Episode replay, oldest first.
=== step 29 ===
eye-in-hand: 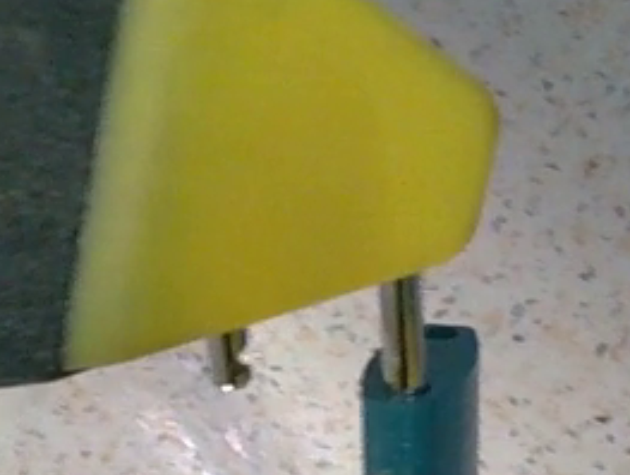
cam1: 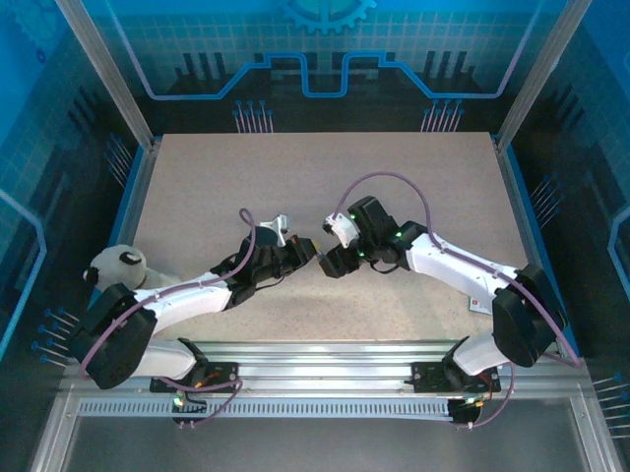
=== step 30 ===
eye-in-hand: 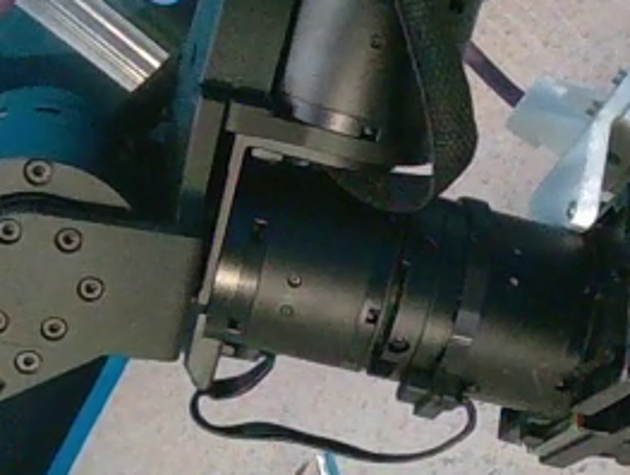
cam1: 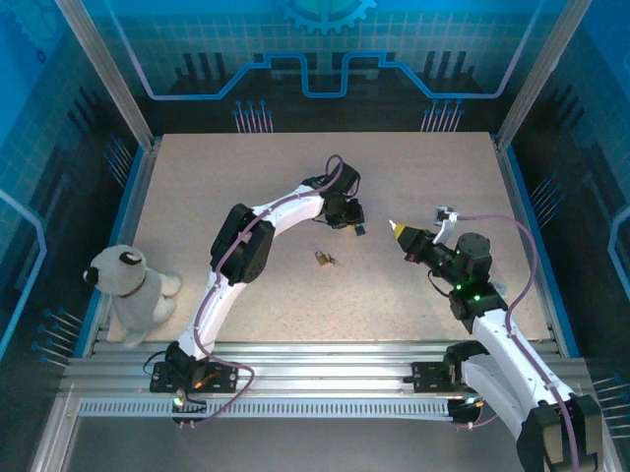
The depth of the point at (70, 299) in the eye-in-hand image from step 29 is 6.6 centimeters.
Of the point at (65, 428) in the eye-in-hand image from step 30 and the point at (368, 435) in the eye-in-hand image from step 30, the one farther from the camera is the point at (65, 428) in the eye-in-hand image from step 30.
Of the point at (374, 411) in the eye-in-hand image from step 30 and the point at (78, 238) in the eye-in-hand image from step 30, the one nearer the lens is the point at (78, 238) in the eye-in-hand image from step 30.
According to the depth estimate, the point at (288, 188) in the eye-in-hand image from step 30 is 23.8 centimeters from the camera.
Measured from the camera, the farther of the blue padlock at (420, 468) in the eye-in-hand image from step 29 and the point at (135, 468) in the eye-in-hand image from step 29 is the point at (135, 468) in the eye-in-hand image from step 29.
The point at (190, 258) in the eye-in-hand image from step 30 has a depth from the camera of 22.8 centimeters.
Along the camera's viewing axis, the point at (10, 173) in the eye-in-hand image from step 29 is 6.4 centimeters out.
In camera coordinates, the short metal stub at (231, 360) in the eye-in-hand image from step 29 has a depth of 9.1 centimeters.
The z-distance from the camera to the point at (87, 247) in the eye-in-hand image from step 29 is 6.5 centimeters.
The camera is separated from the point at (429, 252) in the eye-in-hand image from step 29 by 8.2 centimeters.
